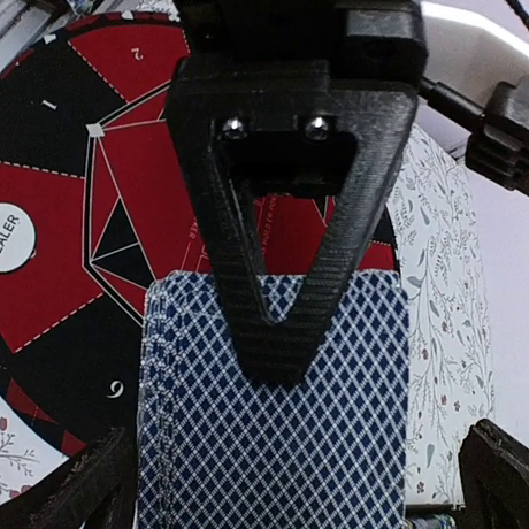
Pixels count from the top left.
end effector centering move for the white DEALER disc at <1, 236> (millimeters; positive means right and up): (-190, 8)
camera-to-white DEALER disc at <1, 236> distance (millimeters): 205
